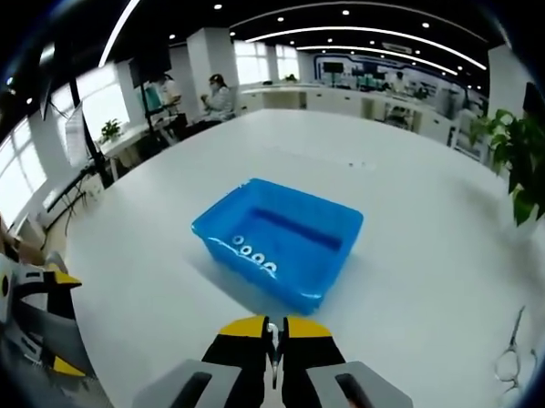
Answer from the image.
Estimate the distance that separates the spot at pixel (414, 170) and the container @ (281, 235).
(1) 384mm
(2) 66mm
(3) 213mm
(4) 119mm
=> (1)
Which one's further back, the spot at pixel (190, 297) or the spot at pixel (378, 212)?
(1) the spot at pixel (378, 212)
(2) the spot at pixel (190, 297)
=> (1)
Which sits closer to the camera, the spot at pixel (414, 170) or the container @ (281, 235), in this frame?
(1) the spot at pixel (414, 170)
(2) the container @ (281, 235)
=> (2)
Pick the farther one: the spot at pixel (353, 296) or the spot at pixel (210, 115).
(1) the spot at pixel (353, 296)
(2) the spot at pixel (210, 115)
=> (2)
